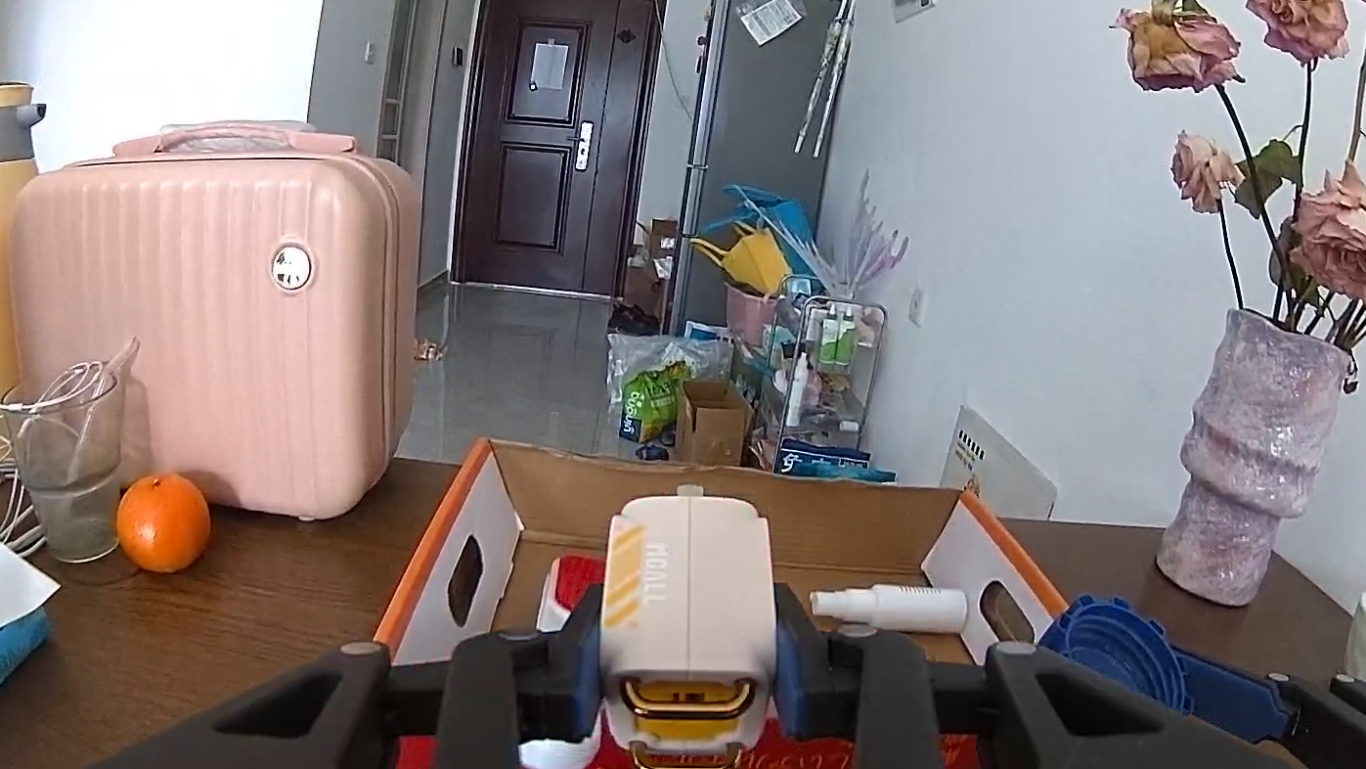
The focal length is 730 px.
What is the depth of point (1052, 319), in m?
1.189
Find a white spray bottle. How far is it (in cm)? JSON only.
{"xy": [891, 604], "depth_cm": 41.9}
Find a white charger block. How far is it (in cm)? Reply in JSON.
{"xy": [687, 602], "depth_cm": 12.7}
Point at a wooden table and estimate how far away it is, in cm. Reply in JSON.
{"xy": [255, 621], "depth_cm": 34.2}
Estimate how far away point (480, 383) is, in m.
2.978
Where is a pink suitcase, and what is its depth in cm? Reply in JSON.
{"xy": [206, 318], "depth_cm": 37.0}
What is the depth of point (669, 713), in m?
0.123
